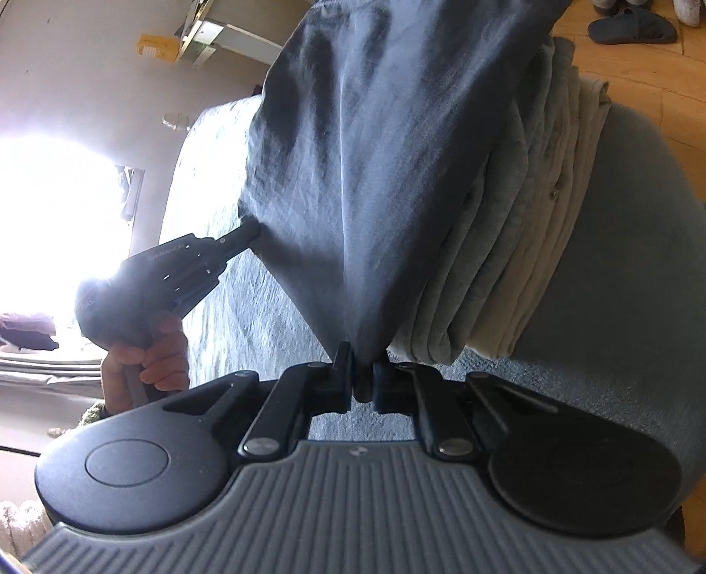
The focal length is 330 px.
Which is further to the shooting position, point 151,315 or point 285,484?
point 151,315

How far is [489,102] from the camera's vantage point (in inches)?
3.56

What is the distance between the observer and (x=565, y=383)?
0.158 m

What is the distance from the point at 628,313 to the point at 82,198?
10.106 feet

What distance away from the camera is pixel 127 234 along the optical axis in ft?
6.287

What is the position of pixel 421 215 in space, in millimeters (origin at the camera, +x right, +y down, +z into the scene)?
(21, -20, 106)

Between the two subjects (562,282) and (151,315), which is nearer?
(562,282)

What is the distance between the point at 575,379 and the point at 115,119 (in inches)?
92.64

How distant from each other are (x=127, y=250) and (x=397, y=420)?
2.363m

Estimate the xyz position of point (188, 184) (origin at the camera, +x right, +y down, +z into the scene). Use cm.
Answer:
(-53.8, -29.3, 92.0)

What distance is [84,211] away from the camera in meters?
1.992

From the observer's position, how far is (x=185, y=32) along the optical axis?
3.673ft

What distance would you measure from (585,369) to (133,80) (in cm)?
234.0

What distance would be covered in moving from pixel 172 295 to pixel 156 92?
2.064 m

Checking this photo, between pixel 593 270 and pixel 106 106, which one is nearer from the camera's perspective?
pixel 593 270

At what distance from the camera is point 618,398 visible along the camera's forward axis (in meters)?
0.132

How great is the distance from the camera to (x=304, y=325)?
34.6 centimetres

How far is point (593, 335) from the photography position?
0.498ft

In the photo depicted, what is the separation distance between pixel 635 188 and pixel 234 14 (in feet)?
4.960

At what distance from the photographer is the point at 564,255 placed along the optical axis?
16.9cm

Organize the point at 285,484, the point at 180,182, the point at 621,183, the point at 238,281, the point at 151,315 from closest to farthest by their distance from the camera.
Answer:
the point at 285,484 → the point at 621,183 → the point at 151,315 → the point at 238,281 → the point at 180,182

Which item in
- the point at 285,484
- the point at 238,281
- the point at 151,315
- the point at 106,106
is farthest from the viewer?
the point at 106,106

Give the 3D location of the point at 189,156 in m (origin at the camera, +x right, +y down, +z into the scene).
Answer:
(-0.601, -0.430, 1.013)
